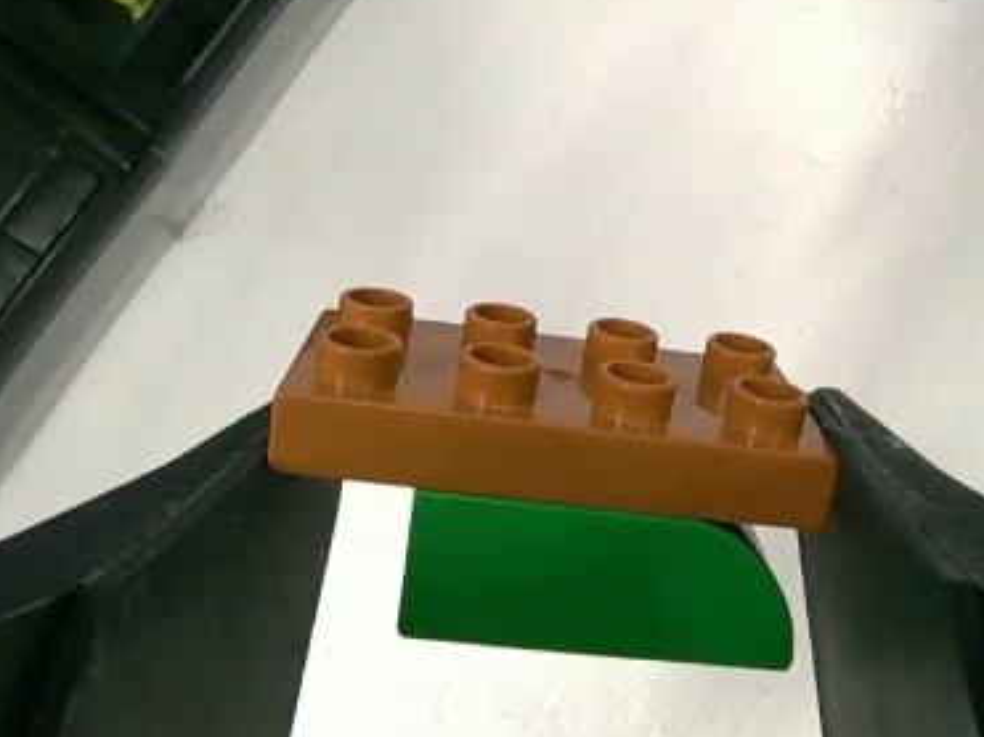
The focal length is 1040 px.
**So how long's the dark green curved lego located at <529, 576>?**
About 0.044 meters

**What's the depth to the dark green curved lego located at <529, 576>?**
About 0.117 meters

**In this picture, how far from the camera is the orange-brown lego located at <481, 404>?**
About 0.115 meters

